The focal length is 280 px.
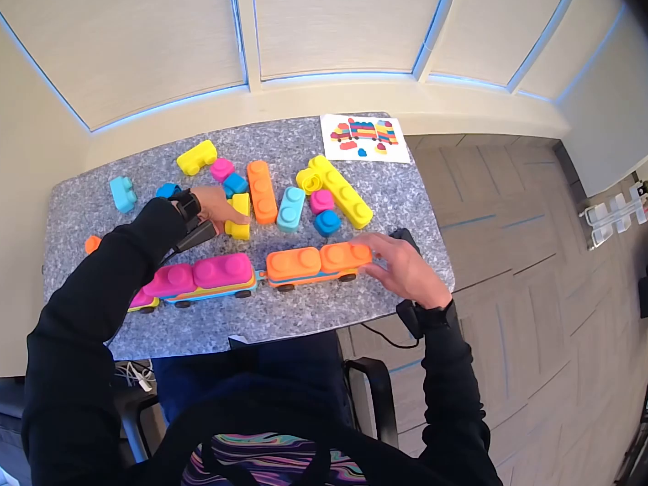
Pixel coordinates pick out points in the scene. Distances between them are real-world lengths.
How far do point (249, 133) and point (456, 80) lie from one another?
4.668 feet

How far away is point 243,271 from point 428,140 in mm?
1566

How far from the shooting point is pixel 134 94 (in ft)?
3.12

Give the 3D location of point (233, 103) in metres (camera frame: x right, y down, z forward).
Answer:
(-0.373, -0.623, 1.085)

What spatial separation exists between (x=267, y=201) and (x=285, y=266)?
0.16 m

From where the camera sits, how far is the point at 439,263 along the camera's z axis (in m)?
0.60

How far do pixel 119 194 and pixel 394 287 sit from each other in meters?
0.59

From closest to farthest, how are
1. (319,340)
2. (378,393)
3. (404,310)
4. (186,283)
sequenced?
(186,283) → (404,310) → (378,393) → (319,340)

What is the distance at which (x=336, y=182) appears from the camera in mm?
574

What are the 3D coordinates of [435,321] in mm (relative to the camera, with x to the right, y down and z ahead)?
(174, 116, 394)

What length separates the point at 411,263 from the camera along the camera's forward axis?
41.6 cm

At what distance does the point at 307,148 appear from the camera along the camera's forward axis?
2.091ft

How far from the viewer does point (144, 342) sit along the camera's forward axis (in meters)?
0.46

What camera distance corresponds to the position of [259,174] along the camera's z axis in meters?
0.56

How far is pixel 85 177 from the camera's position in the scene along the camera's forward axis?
1.751 feet

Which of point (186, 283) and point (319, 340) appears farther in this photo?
point (319, 340)

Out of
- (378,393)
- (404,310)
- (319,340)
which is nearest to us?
(404,310)

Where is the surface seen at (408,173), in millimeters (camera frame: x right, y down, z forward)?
(213, -168, 656)

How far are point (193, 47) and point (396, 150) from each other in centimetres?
89.8

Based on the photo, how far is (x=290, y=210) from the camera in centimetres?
54.6

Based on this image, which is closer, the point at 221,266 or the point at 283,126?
the point at 221,266

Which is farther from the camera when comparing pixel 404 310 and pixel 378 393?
pixel 378 393

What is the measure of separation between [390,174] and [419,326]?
36.3cm
